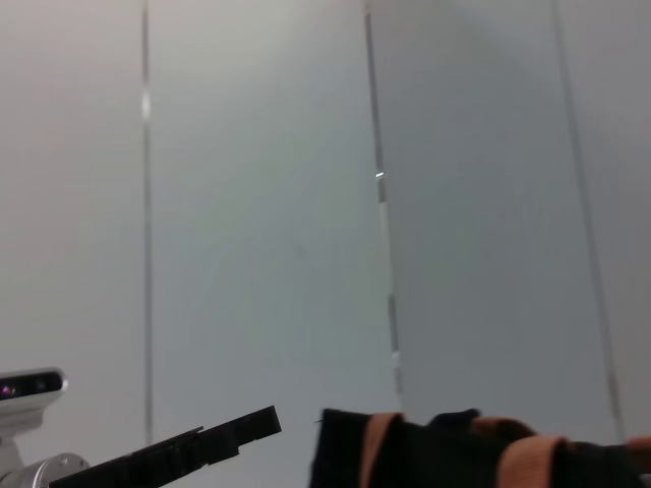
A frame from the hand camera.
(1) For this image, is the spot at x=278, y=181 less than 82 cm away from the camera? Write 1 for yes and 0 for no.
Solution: 0
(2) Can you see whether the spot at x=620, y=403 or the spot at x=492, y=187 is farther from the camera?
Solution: The spot at x=492, y=187.
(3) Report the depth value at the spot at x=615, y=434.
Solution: 71.9 cm.
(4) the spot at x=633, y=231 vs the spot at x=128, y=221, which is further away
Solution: The spot at x=128, y=221.
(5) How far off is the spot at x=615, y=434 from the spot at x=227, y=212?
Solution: 64.0 cm.
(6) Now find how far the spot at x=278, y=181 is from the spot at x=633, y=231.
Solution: 57.2 cm.
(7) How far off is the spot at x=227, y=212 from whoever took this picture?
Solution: 101.1 cm.
